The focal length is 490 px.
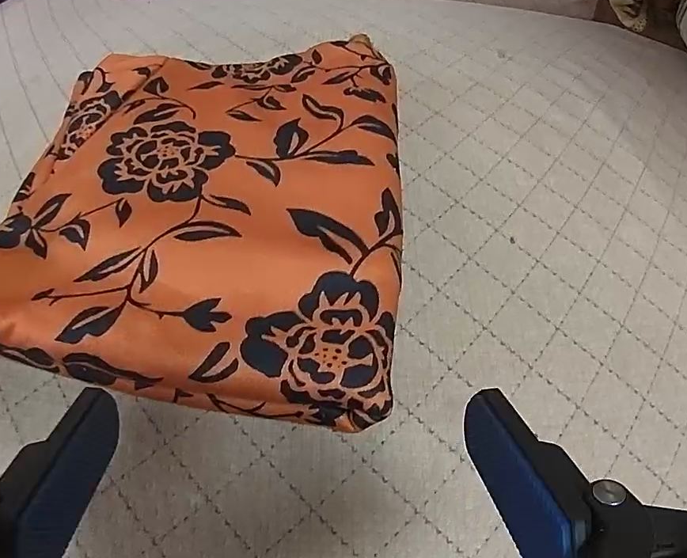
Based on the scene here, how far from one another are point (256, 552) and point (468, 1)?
638 millimetres

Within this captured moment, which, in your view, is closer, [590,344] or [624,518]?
[624,518]

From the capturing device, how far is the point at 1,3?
0.518 m

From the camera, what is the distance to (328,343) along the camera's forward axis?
0.211m

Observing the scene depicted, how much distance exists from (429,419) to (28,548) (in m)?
0.187

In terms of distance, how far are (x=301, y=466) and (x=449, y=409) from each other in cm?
7.4

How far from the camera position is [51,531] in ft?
0.225

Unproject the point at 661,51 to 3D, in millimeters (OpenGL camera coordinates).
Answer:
(433, 284, -491)

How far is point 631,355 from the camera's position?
0.238 meters

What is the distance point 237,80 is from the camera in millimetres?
342

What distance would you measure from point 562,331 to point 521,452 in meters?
0.179

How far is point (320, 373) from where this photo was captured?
20.3 cm

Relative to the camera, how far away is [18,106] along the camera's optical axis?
36.6 cm

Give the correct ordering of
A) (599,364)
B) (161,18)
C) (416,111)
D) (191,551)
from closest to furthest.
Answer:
(191,551) → (599,364) → (416,111) → (161,18)

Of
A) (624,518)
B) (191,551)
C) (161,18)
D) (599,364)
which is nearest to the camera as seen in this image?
(624,518)

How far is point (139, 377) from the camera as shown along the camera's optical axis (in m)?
0.203

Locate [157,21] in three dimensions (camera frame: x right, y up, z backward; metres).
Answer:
(-0.212, 0.302, -0.483)

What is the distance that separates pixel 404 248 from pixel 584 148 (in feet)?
0.638

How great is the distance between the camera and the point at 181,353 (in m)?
0.201

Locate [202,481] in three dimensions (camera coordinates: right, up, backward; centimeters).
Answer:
(-6.0, -9.2, -19.8)

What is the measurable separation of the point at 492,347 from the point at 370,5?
0.450 m

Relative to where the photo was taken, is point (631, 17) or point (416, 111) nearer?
point (416, 111)

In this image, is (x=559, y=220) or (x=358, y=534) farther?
(x=559, y=220)
